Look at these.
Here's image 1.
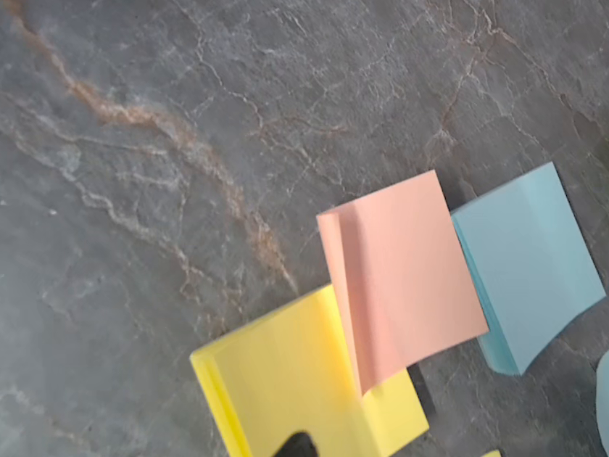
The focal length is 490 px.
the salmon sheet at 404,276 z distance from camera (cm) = 22.6
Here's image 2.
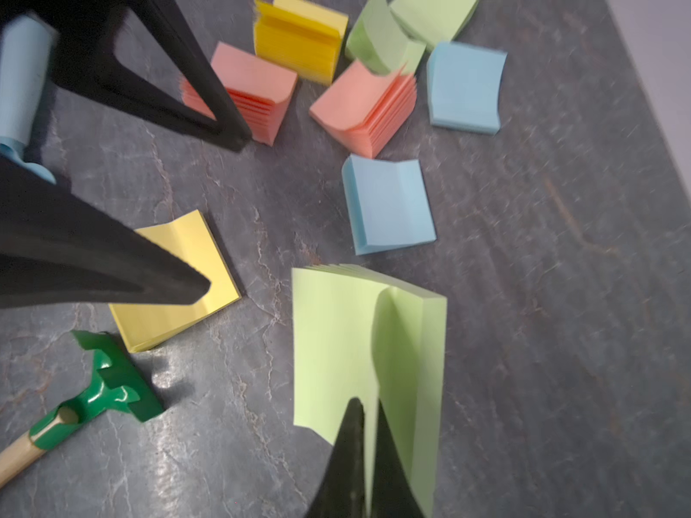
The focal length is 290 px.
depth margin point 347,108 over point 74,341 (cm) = 5.0
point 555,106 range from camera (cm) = 33.0
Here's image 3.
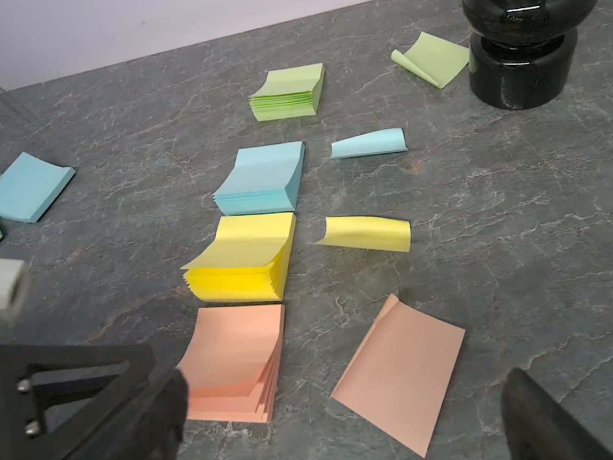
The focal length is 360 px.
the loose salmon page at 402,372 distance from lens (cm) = 25.0
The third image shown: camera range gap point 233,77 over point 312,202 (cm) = 15.3
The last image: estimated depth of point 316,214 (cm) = 34.3
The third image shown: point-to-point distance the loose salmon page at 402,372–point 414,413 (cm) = 2.4
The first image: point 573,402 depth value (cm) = 24.4
